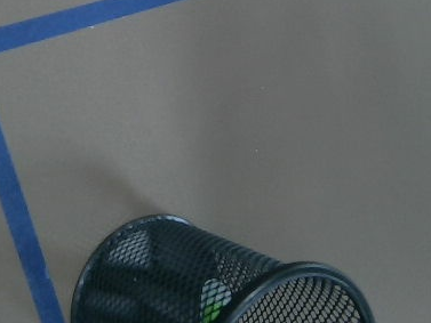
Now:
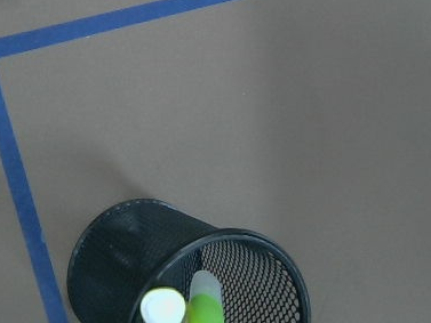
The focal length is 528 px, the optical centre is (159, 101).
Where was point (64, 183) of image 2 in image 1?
[69, 204]
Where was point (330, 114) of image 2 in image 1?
[346, 106]
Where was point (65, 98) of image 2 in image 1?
[67, 103]
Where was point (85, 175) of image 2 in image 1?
[92, 193]
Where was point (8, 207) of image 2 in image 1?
[4, 239]
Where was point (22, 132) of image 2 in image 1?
[17, 147]
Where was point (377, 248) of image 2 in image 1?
[389, 245]
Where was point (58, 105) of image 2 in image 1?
[60, 112]
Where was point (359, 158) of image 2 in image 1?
[373, 151]
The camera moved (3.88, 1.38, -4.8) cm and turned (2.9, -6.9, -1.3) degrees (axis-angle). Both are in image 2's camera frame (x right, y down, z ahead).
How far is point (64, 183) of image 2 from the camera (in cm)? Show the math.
Match in image 1: (69, 204)
Lens distortion: small
Corrected for the turn = (69, 204) rotated by (-2.9, 6.9, 1.3) degrees = (130, 229)
Disparity in x = 130 − 64 = 66 px
Pixels from centre = 130 − 159 = -29 px
Depth = (focal length × move right − pixels from centre × move ahead) / disparity = (528 × 3.88 − (-29) × (-4.8)) / 66 = (2048.64 − 139.2) / 66 = 1909.44 / 66 = 28.9 cm
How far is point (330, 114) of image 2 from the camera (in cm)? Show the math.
Match in image 1: (346, 106)
Lens distortion: small
Corrected for the turn = (346, 106) rotated by (-2.9, 6.9, 1.3) degrees = (421, 139)
Disparity in x = 421 − 330 = 91 px
Pixels from centre = 421 − 159 = 262 px
Depth = (focal length × move right − pixels from centre × move ahead) / disparity = (528 × 3.88 − 262 × (-4.8)) / 91 = (2048.64 − (-1257.6)) / 91 = 3306.24 / 91 = 36.3 cm
